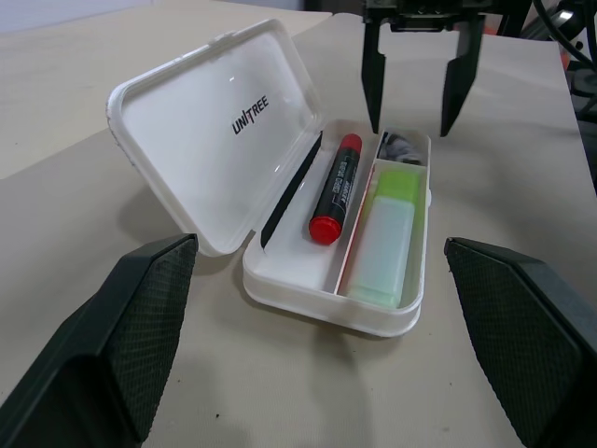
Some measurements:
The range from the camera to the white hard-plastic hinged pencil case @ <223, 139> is 20.1 cm.
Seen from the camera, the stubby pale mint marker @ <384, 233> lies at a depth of 20.3 cm.
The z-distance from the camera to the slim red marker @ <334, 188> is 22.9 cm.
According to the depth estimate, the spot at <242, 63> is 23.2 cm from the camera.
